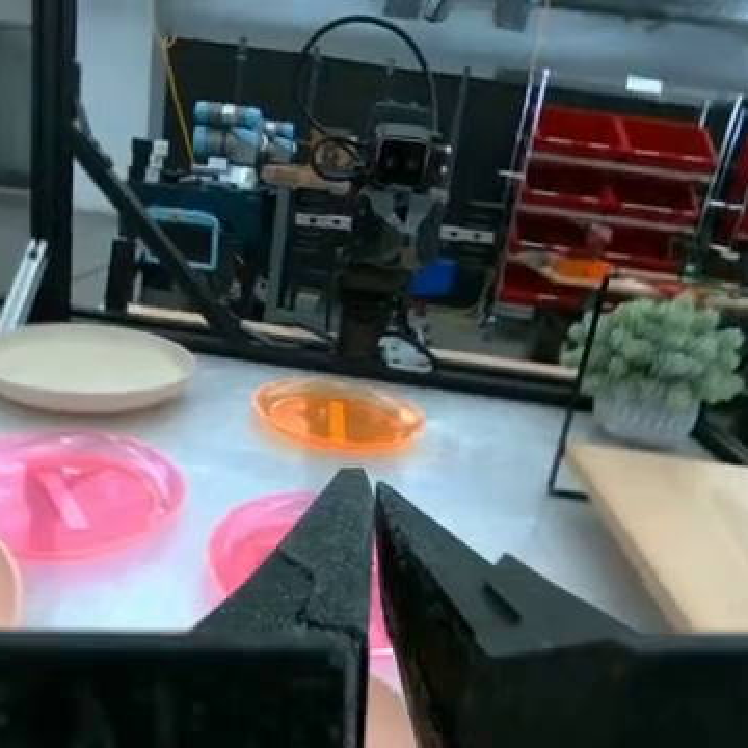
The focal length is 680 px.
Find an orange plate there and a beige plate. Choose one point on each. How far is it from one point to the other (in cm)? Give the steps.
Orange plate there: at (337, 416), depth ~ 62.2 cm
Beige plate: at (59, 366), depth ~ 64.0 cm
Difference across the image ~ 26.7 cm
Depth difference = 64.0 - 62.2 = 1.8 cm
Distance = sqrt(difference across the image**2 + depth difference**2) = sqrt(26.7**2 + 1.8**2) = 26.8 cm
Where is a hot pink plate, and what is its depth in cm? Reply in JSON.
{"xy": [69, 491], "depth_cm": 43.7}
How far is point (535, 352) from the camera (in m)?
2.972
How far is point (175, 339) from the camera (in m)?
0.754
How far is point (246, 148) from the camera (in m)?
2.667
